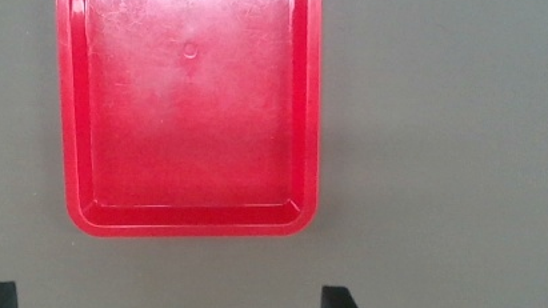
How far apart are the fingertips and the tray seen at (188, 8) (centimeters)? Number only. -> 41.4
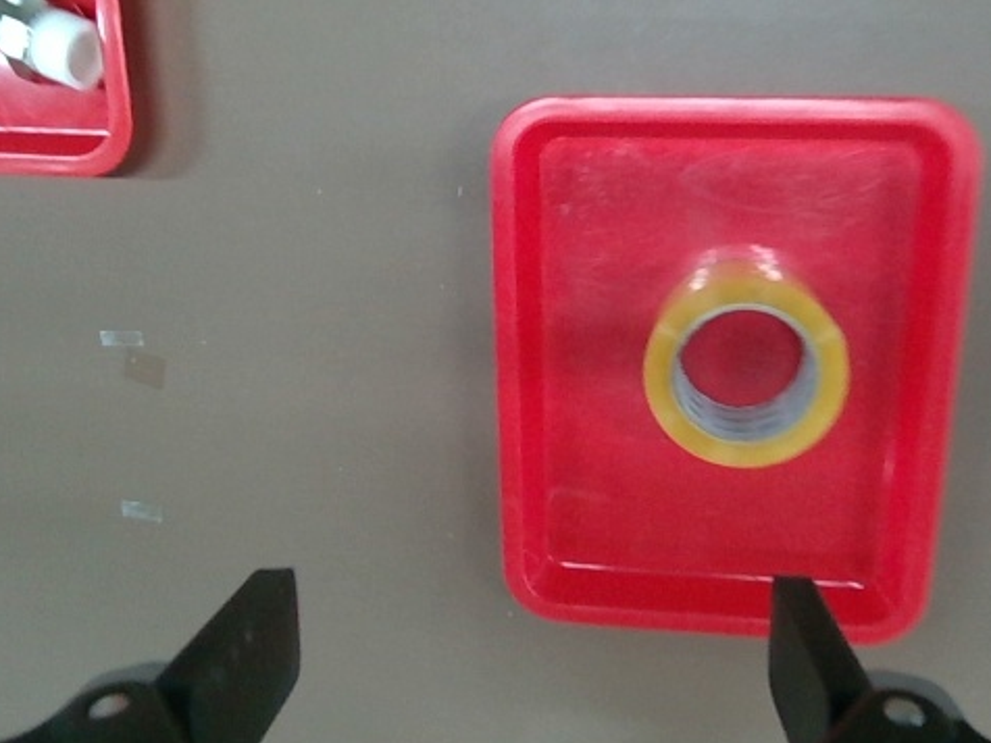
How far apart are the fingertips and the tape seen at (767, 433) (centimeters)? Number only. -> 32.0
